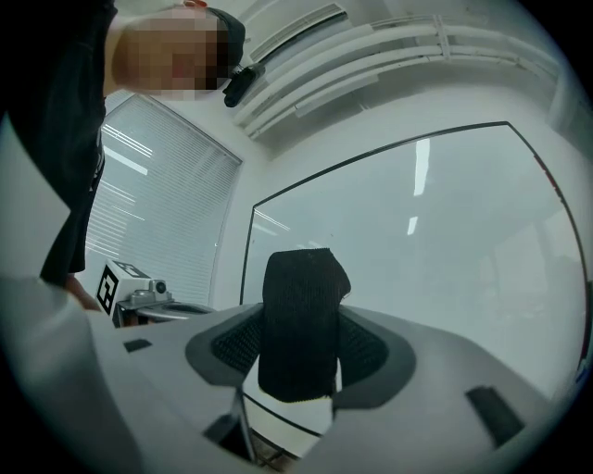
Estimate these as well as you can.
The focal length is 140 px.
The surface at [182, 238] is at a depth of 701 millimeters.
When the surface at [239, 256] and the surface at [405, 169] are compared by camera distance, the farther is the surface at [239, 256].
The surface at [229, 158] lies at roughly 1066 millimeters from the camera.
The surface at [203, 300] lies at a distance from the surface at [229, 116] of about 1672 millimeters.
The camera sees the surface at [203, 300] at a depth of 714 millimeters.
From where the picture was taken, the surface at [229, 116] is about 1089 millimeters away.
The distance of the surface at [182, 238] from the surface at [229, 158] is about 788 millimeters.
